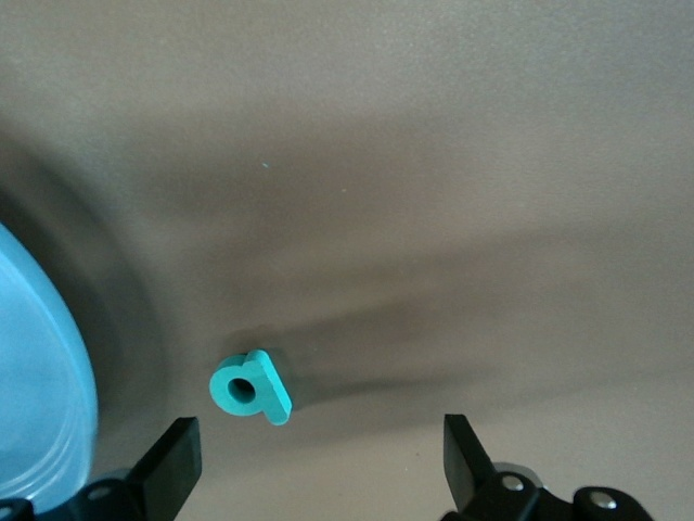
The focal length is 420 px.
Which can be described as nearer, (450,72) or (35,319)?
(450,72)

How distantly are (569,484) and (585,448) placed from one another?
2.1 centimetres

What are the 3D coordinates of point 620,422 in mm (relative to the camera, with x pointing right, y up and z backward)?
(112, -65, -173)

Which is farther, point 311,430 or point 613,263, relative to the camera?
point 311,430

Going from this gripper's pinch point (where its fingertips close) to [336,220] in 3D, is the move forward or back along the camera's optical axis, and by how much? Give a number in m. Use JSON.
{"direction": "back", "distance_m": 0.023}

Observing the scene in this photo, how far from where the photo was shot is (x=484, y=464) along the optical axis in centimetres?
11.6

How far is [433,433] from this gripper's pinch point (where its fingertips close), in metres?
0.047

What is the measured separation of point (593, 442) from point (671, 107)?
13.3cm

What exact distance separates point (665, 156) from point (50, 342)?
220 millimetres

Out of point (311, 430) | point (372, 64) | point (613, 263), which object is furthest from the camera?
point (311, 430)

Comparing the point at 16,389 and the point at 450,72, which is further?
the point at 16,389

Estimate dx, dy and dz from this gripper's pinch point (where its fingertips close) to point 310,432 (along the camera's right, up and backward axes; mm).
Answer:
(-6, -8, -12)

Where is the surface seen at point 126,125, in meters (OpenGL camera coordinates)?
(-0.070, 0.043, -0.129)

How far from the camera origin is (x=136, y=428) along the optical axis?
17.5 cm

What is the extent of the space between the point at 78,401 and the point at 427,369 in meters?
0.124

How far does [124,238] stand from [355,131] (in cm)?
8.6

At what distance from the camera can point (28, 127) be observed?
12.9 cm

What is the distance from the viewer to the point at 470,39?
4.73 inches

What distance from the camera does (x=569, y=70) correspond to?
12.3 centimetres

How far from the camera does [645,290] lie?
0.492 ft

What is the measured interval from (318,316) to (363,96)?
3.03 inches

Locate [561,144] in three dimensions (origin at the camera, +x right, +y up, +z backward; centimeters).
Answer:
(6.6, 3.8, -13.1)

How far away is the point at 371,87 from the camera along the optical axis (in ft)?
0.411

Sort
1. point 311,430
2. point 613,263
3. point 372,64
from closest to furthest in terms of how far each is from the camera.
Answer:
point 372,64, point 613,263, point 311,430

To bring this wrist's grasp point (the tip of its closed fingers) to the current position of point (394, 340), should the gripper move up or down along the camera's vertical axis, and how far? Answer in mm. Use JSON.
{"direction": "up", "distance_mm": 34}

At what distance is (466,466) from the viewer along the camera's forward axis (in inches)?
4.67

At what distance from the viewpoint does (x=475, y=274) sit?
0.486 feet
